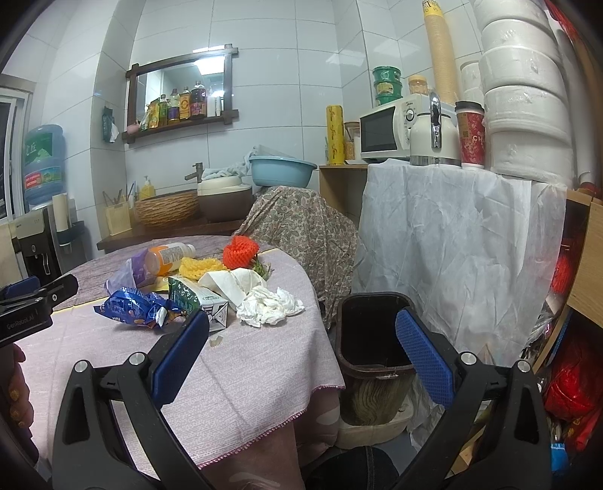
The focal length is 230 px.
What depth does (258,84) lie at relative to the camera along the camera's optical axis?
1.189 metres

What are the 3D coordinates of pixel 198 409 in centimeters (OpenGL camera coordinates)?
(-10.3, -16.3, -16.9)

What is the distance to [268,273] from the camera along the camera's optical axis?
45.2 cm

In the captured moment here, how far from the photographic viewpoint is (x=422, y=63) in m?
0.837

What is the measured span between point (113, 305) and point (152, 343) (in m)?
0.079

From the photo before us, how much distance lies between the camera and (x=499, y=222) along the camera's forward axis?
1.077 ft

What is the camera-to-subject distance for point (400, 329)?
0.104m

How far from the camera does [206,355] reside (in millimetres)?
247

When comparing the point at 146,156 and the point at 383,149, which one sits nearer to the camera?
the point at 383,149

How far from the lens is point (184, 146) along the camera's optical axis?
3.927 ft

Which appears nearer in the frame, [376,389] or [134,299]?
[134,299]

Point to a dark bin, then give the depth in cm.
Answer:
(369, 332), 67.9 cm

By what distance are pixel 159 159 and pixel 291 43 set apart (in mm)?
1158

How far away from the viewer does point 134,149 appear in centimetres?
110.5

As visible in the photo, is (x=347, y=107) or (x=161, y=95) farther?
(x=347, y=107)

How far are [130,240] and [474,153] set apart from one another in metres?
1.318

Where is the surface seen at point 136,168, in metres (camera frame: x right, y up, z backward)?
(-1.051, 0.476, -1.146)

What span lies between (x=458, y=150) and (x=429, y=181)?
0.469ft
